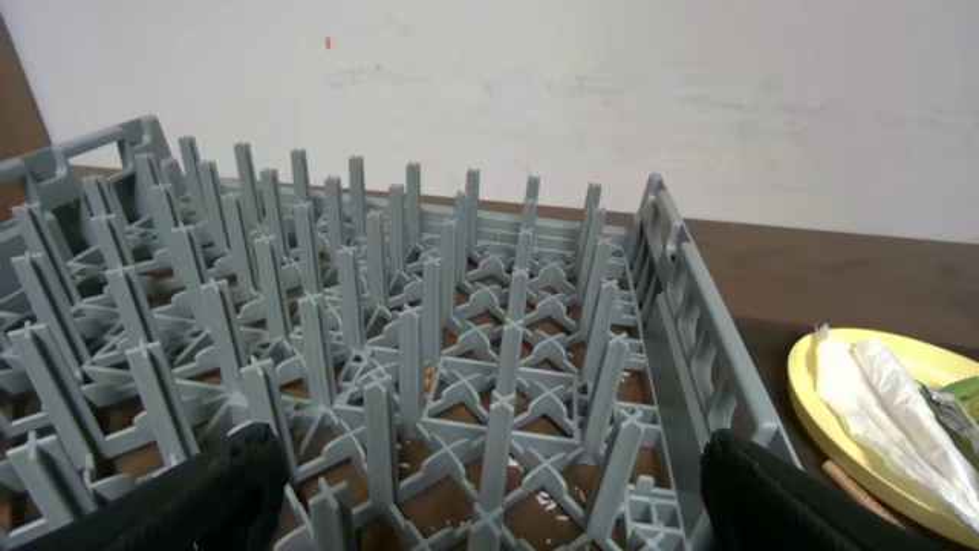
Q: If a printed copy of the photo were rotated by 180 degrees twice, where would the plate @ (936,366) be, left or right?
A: Right
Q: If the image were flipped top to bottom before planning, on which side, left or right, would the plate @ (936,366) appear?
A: Right
